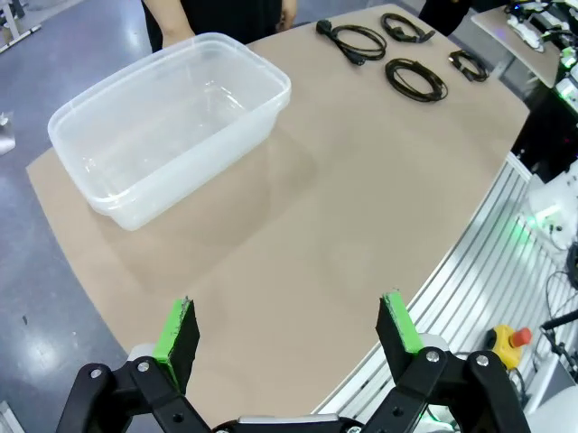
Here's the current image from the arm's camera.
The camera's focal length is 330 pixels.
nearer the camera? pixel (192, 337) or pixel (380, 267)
pixel (192, 337)

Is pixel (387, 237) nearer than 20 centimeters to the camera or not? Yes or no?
no

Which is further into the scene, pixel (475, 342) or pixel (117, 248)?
pixel (475, 342)

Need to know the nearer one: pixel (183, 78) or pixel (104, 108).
pixel (104, 108)

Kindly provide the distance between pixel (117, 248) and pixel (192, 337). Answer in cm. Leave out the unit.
35.5

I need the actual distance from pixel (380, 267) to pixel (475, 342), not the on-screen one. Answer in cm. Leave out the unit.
35.4

